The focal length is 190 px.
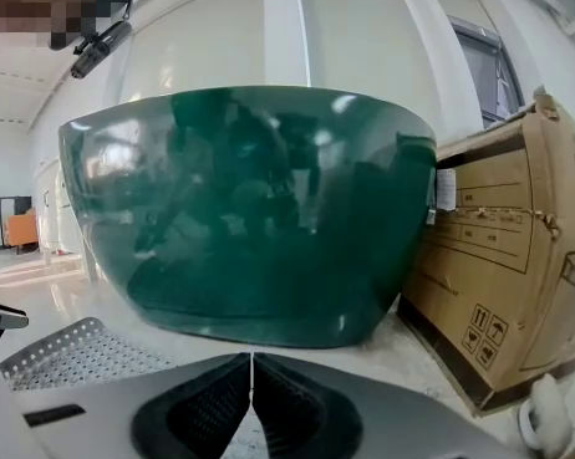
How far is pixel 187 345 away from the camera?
358mm

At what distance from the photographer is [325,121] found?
0.292 meters

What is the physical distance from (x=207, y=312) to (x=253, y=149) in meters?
0.356

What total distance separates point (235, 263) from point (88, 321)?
47.0 cm

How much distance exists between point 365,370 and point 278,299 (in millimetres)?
259

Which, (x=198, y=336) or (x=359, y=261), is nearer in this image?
(x=359, y=261)

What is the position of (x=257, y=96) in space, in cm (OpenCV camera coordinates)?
(-4.1, -21.7, 27.9)

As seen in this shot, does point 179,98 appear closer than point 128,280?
Yes

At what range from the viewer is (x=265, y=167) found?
0.304 metres

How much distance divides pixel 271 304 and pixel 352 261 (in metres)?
0.182

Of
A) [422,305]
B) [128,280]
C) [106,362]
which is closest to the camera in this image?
[106,362]

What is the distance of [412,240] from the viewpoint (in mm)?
370

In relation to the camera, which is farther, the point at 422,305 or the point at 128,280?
the point at 422,305

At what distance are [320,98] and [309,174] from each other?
0.125 m

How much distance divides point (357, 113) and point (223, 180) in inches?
9.72

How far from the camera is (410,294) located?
0.558 m

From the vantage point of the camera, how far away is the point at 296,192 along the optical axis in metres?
0.316

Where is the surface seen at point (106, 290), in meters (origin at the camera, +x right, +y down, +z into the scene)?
(-0.796, 0.249, 0.571)

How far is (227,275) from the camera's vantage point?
35.1 cm

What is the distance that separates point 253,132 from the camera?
0.292m

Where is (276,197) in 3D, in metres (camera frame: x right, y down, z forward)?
(-0.017, -0.054, 0.316)

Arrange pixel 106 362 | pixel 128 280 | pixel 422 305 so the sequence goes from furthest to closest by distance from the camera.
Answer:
pixel 422 305 > pixel 128 280 > pixel 106 362

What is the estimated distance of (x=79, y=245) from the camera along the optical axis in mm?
639
